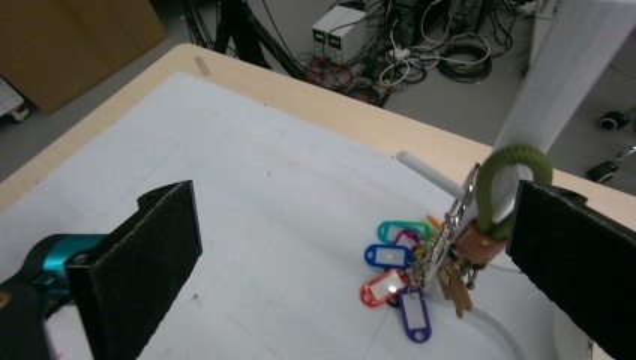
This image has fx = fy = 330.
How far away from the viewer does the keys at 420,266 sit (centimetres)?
Its depth is about 27.4 centimeters.
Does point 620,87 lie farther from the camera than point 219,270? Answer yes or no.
Yes.
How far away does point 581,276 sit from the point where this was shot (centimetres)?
Its depth is about 7.1 centimeters.
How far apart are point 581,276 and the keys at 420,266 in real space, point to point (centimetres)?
Close to 21.2 centimeters.
